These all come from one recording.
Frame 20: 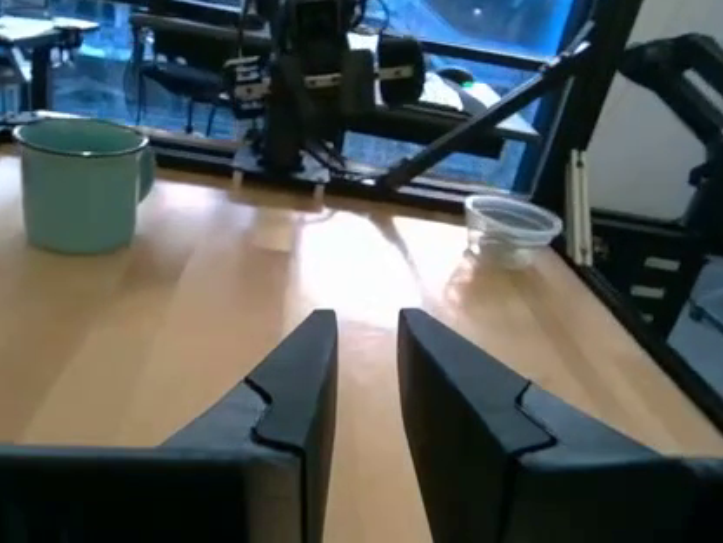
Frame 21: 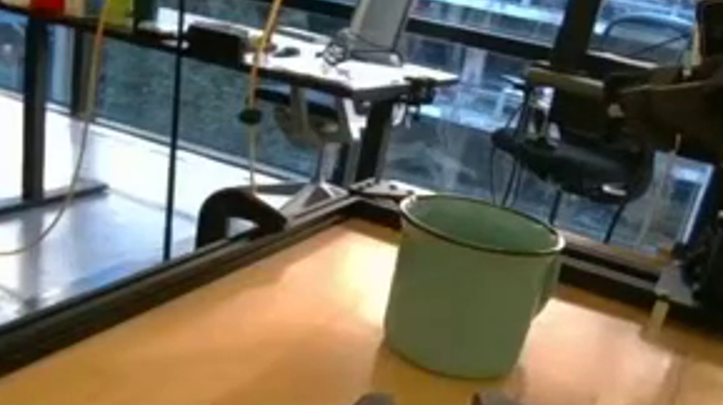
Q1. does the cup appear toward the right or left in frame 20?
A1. left

